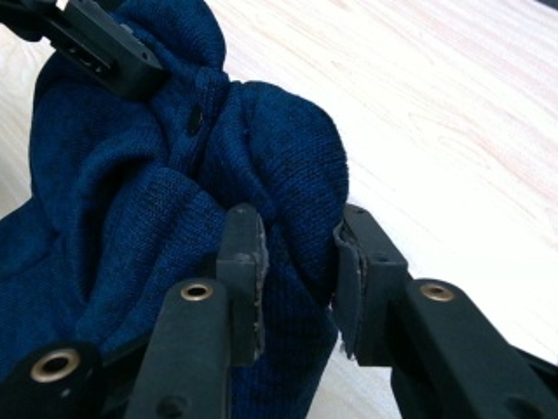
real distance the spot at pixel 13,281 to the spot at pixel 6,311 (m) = 0.016
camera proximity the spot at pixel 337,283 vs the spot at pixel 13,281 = spot at pixel 337,283
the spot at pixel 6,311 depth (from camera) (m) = 0.194
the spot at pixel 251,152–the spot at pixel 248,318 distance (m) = 0.042
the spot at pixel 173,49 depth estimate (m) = 0.129
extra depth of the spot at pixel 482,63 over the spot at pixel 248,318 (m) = 0.218
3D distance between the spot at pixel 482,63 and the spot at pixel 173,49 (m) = 0.256
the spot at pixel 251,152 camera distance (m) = 0.096
